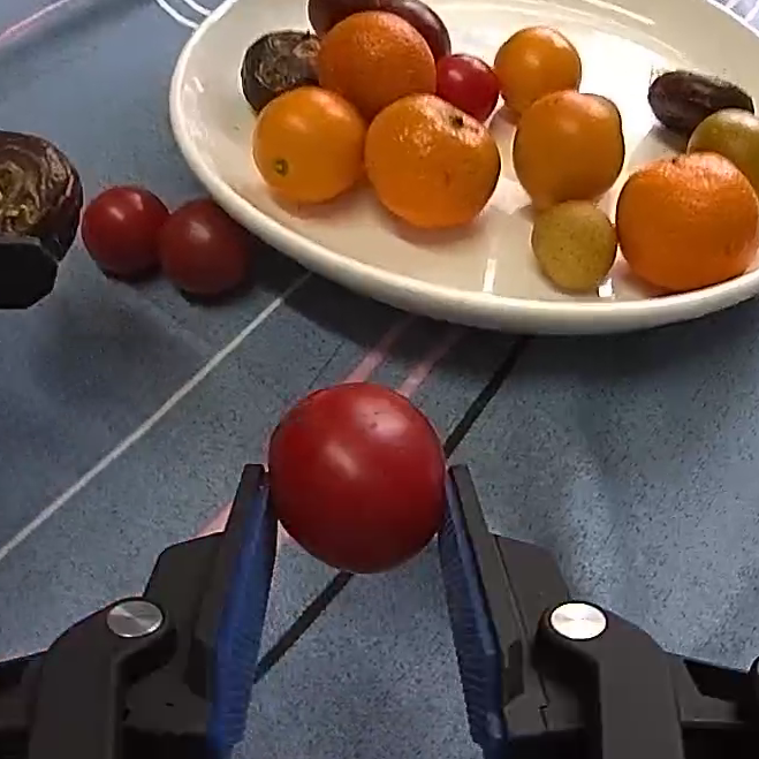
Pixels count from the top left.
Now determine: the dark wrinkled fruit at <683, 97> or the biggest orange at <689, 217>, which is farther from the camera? The dark wrinkled fruit is further.
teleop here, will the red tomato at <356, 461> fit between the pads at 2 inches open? yes
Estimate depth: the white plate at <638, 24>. Close to 12.0 inches.
